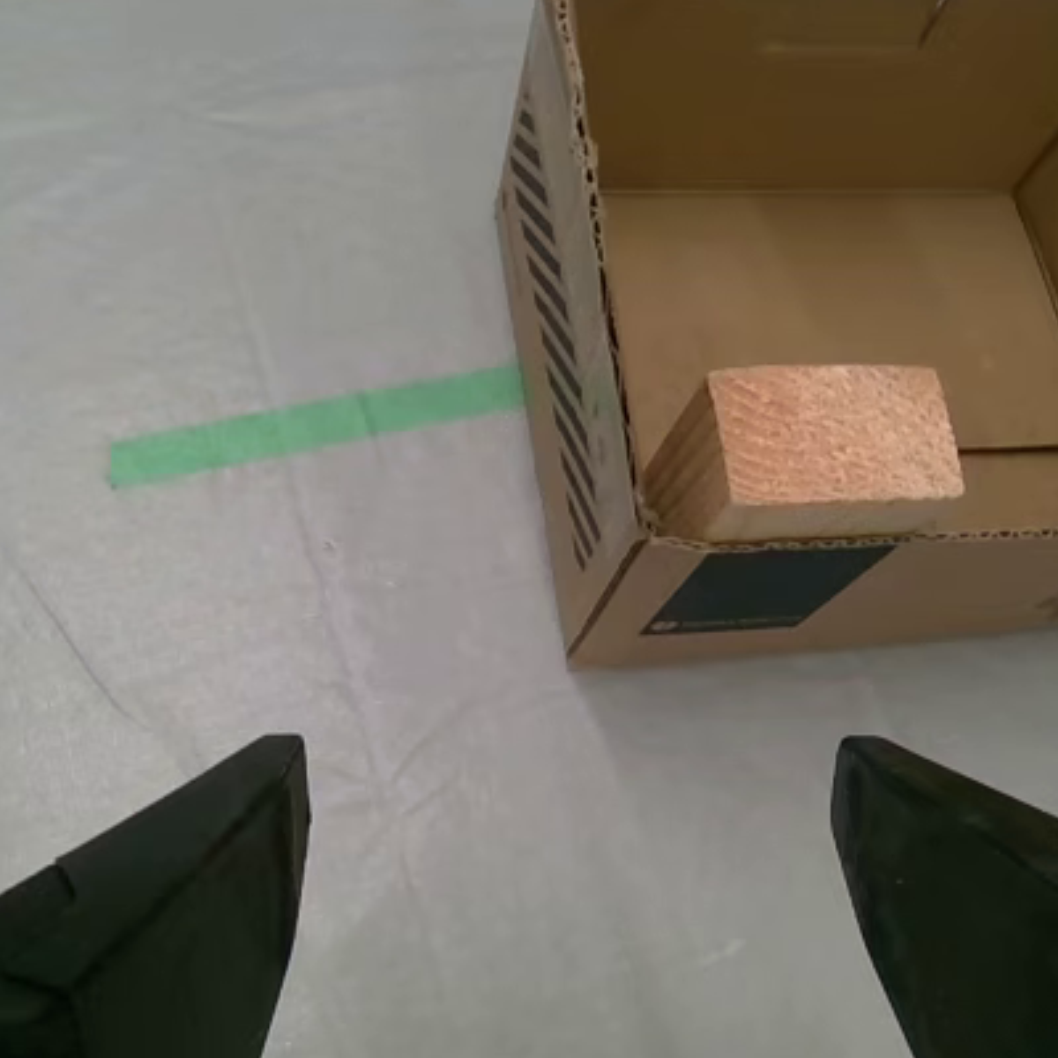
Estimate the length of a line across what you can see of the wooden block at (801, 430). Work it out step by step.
Physical span: about 4.3 cm
Edge pixels: (799, 365), (807, 539)
Span in the image = sqrt((807 - 799)^2 + (539 - 365)^2) = 174 px
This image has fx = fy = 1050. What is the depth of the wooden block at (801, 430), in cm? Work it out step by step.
Distance = focal length * physical span / span in the image = 1050 * 4.3 / 174 = 25.9 cm
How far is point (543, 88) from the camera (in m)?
0.305
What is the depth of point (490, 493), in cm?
37.7
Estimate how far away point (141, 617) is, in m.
0.346
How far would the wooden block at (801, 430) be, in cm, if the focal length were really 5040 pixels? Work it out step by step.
Distance = focal length * physical span / span in the image = 5040 * 4.3 / 174 = 124.6 cm
